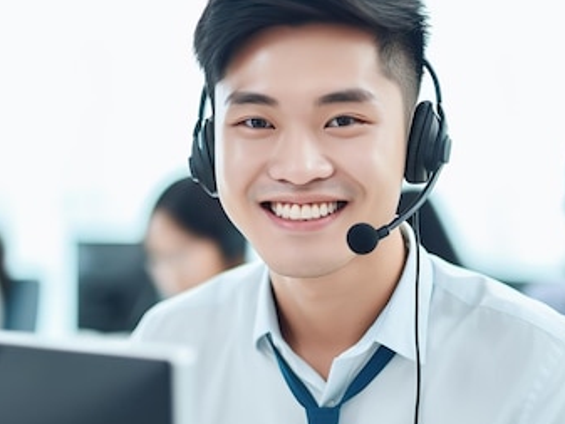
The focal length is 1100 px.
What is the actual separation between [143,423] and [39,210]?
435 centimetres

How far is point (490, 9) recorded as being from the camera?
207 inches

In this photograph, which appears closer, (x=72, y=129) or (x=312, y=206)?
(x=312, y=206)

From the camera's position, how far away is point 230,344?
4.39ft

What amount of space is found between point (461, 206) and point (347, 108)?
4134mm

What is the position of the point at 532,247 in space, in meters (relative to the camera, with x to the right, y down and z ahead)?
(1.23, 0.17, 5.35)

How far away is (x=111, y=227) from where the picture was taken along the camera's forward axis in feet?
16.2

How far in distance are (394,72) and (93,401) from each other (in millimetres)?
658

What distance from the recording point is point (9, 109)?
4814mm

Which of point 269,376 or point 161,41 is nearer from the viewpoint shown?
point 269,376

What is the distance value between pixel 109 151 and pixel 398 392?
150 inches

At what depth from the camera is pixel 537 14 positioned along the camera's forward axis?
533 cm

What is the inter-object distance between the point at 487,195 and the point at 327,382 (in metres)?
4.13

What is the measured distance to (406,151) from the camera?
1.28 metres

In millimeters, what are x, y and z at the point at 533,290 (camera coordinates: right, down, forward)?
(581, 182, 2518)

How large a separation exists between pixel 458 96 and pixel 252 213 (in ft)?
13.4

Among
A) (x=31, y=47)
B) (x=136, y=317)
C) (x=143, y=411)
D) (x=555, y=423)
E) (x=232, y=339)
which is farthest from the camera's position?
(x=31, y=47)

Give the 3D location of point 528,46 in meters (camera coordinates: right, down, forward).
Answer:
(1.20, -0.81, 5.32)

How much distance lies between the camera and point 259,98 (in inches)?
46.3

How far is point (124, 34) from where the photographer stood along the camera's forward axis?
4863mm

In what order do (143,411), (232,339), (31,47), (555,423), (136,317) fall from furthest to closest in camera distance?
(31,47) → (136,317) → (232,339) → (555,423) → (143,411)

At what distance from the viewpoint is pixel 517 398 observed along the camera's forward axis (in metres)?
1.16

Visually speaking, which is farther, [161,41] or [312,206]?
[161,41]
